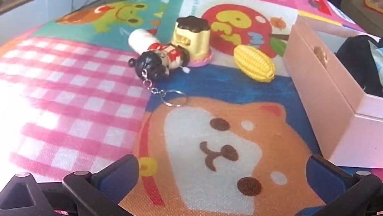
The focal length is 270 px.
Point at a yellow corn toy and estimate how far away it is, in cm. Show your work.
Position in the image: (254, 63)
Edge pixels: (245, 75), (262, 51)
Apparent size = sqrt((262 - 245)^2 + (75 - 51)^2) = 29 px
Physical size: about 3.0 cm
Distance from the camera = focal length * physical size / apparent size = 270 * 3.0 / 29 = 27.9 cm
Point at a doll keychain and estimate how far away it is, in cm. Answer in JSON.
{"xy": [159, 63], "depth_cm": 24.3}
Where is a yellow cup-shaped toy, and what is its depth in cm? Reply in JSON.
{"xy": [192, 39], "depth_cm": 28.7}
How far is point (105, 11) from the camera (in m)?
0.359
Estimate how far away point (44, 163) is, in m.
0.147
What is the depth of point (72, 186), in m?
0.080
